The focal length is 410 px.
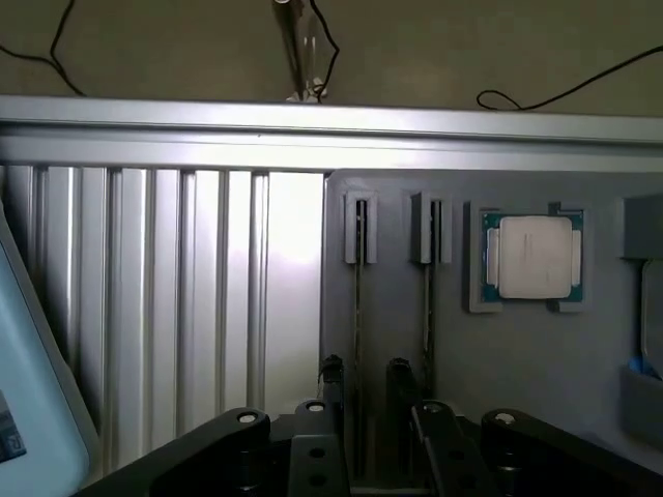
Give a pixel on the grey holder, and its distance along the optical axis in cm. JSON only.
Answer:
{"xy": [518, 393], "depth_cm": 21.8}

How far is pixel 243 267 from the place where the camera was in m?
0.222

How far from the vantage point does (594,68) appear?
43.16 inches

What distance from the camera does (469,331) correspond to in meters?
0.217

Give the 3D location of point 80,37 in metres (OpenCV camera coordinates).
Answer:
(-0.662, -0.569, 1.065)

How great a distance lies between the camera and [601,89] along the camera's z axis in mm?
1102

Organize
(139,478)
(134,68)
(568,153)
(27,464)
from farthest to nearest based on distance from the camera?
(134,68) → (568,153) → (27,464) → (139,478)

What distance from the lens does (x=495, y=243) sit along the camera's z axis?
0.669 feet

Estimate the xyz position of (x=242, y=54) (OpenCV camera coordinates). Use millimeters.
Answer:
(-234, -529, 1078)

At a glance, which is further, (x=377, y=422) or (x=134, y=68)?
(x=134, y=68)

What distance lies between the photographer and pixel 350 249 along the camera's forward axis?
0.634ft

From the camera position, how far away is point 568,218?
20.4 centimetres

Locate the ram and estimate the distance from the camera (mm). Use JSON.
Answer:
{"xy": [357, 295], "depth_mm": 214}

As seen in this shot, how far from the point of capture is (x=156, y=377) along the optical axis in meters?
0.222

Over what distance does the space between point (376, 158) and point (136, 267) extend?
14.3 centimetres

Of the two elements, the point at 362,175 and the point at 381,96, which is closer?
the point at 362,175

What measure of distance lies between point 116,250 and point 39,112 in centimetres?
8.3

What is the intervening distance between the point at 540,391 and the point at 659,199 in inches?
4.46

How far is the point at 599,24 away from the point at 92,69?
1.362 meters
